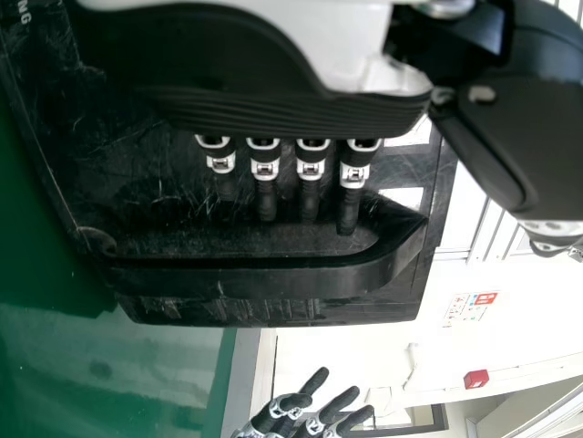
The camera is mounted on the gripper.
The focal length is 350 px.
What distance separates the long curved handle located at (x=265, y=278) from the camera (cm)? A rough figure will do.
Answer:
18
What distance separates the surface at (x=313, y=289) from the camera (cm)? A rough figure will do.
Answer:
19
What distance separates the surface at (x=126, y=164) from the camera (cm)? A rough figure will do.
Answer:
18
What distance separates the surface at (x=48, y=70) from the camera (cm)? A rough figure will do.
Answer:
15
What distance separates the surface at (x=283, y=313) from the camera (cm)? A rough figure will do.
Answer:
24
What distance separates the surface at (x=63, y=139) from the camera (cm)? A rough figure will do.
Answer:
17
